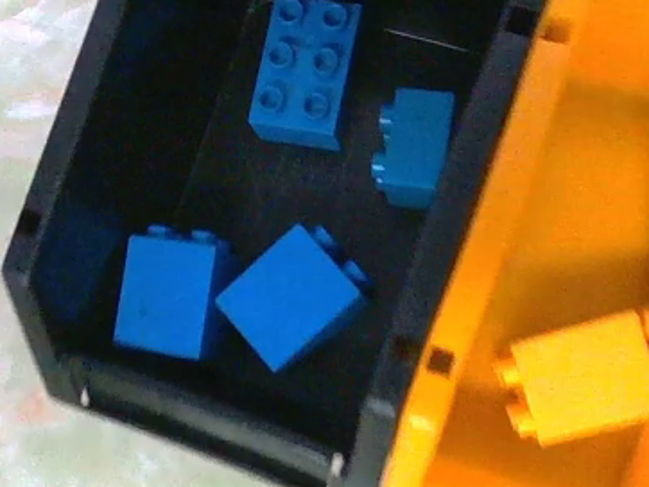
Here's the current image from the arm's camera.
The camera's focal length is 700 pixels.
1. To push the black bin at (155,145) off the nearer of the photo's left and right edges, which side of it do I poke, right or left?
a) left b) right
b
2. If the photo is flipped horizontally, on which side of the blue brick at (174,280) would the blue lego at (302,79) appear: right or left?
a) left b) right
a
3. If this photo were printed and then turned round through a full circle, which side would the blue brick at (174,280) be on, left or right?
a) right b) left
b
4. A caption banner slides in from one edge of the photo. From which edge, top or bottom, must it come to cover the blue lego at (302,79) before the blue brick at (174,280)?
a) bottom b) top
b
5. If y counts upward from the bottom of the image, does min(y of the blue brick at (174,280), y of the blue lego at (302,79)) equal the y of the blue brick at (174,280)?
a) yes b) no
a
